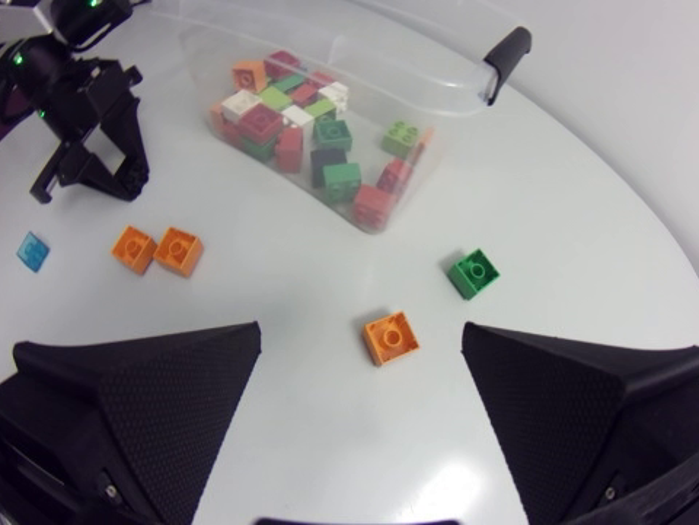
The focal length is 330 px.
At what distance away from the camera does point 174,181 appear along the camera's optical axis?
0.30 metres

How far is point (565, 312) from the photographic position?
27.6cm

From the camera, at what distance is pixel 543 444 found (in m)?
0.06

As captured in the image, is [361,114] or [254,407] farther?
[254,407]

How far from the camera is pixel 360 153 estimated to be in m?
0.21

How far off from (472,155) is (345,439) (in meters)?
0.33

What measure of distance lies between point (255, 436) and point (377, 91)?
0.765ft

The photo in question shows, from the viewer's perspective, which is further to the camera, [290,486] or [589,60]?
[589,60]

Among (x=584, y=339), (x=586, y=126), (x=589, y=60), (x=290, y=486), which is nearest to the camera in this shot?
(x=290, y=486)

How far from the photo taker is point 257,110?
23.8cm

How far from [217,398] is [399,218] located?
0.25 metres

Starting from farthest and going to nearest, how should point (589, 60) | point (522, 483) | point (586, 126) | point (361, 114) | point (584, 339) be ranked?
point (586, 126)
point (589, 60)
point (584, 339)
point (361, 114)
point (522, 483)

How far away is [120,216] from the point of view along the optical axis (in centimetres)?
27.7

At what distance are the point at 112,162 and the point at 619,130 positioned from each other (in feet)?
2.34

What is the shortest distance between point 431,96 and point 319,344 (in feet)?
0.62

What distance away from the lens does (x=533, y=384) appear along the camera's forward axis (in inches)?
2.67

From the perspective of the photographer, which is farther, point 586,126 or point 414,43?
point 586,126

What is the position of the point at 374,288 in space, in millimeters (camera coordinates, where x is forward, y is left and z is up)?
(272, -21, -21)

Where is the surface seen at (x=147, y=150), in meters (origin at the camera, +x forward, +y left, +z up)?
(0.318, 0.236, 0.125)

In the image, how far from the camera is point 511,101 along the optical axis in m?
0.43

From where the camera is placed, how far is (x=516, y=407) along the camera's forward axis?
0.246 ft

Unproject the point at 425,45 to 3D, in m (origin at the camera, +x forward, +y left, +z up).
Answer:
(0.261, -0.071, 0.206)

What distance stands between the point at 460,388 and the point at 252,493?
0.588 ft
